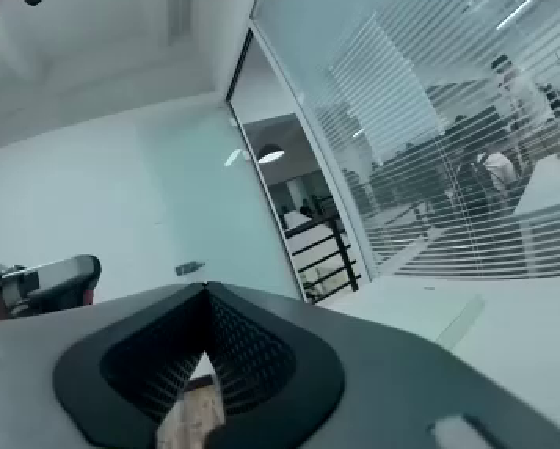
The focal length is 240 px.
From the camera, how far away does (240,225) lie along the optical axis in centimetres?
193.6

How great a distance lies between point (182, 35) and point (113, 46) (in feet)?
2.648

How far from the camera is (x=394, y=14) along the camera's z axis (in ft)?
1.890

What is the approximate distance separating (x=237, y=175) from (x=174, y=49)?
63.39 inches

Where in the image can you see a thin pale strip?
(461, 319)

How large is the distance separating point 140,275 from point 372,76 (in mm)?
1888

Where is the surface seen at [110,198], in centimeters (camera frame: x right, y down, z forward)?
(-132.2, -15.6, 155.3)

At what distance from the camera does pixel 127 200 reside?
1.607m

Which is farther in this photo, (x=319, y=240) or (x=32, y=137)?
(x=319, y=240)

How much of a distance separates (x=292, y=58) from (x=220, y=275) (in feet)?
5.168

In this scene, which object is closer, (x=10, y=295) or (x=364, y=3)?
(x=10, y=295)

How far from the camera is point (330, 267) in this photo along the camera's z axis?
2.762 m

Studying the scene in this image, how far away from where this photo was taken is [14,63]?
0.949m

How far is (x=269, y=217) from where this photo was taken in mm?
2034

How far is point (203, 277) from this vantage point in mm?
1792

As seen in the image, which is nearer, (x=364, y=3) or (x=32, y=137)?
(x=364, y=3)

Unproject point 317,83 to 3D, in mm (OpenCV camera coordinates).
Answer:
(206, -639, 1007)

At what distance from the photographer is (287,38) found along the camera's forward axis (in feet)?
3.278
